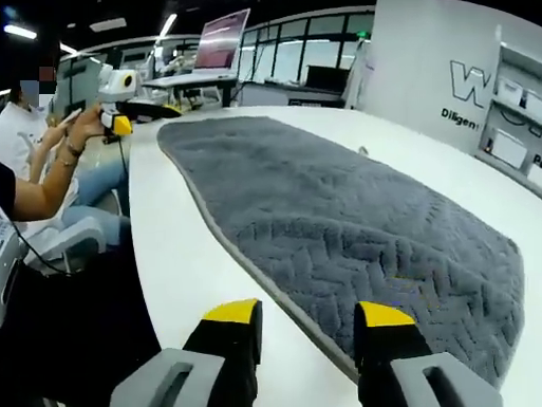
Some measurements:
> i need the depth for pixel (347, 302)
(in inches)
5.5 inches.
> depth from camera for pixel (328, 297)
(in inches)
5.6 inches.
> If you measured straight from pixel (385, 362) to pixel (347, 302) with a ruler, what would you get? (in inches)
3.3 inches.
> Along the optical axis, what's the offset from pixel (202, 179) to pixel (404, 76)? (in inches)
70.6 inches.
